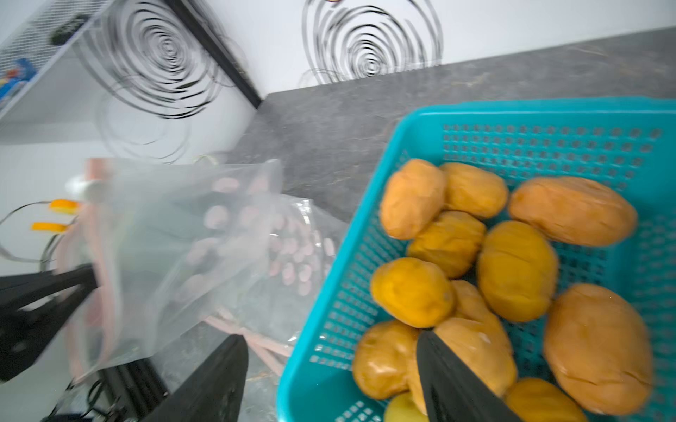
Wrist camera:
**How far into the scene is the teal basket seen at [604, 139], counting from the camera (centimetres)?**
20.6 centimetres

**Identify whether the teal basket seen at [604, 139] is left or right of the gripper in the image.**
right

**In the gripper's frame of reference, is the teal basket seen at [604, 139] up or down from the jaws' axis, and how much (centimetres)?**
4.7 centimetres up

